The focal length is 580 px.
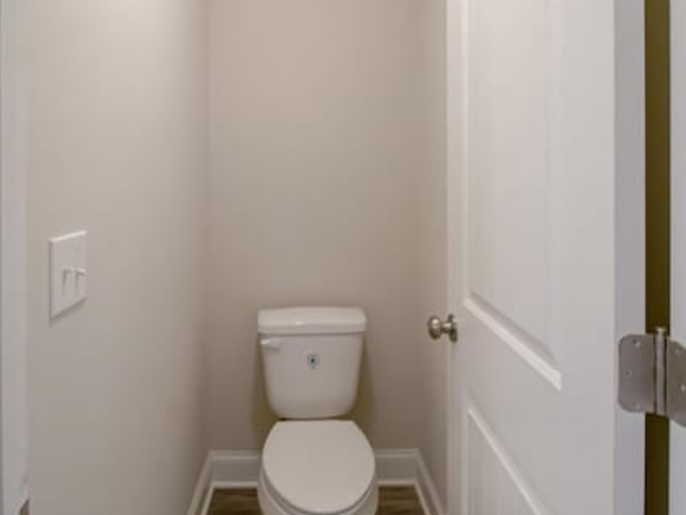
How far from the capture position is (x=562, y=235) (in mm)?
677

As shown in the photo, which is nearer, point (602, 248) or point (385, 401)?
point (602, 248)

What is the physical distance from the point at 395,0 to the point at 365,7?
4.7 inches

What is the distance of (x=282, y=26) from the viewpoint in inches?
90.3

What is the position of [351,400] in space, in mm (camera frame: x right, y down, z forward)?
(34, 531, 2222)

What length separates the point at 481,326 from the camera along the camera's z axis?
1.02 m

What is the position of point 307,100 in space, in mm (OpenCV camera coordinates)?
(-141, -631, 2319)

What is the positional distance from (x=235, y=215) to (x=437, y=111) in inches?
35.7

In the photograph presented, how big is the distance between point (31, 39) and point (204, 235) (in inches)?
58.7

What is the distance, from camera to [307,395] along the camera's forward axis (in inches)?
85.4

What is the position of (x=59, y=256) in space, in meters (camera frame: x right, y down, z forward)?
(-0.44, 0.00, 0.94)

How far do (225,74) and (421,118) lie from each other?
79 cm

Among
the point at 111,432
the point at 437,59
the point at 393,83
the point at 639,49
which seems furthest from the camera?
the point at 393,83

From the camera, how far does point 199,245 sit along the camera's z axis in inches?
86.2

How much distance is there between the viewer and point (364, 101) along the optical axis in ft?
7.61

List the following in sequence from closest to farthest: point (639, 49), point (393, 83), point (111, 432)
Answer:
point (639, 49) < point (111, 432) < point (393, 83)

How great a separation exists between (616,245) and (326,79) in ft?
6.27

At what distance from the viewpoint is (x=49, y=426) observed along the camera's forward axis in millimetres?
903

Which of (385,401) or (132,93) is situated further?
(385,401)

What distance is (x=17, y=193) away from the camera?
1.99 ft

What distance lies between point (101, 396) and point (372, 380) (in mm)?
1424

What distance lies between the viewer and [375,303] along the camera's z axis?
7.84 ft

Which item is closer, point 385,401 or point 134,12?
point 134,12
